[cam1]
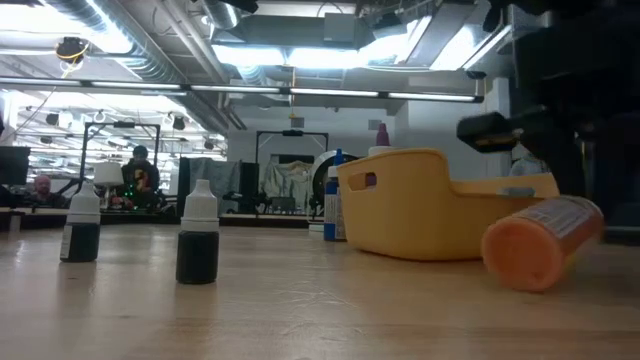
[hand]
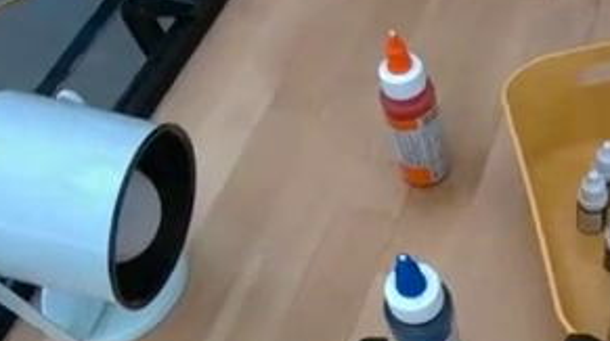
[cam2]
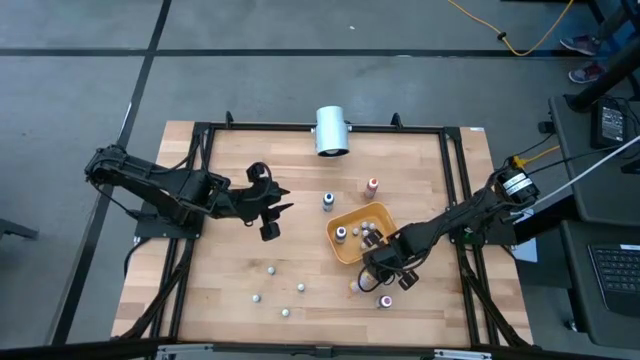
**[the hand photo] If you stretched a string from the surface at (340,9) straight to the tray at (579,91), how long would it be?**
Around 275 mm

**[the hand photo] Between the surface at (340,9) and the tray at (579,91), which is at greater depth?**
The surface at (340,9)

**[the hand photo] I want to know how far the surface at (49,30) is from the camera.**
Around 2443 mm

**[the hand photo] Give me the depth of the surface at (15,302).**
Around 413 mm

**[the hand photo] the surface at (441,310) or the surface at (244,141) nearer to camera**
The surface at (441,310)

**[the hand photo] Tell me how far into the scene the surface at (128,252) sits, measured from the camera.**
Around 393 mm

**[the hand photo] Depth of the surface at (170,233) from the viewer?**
Around 434 mm

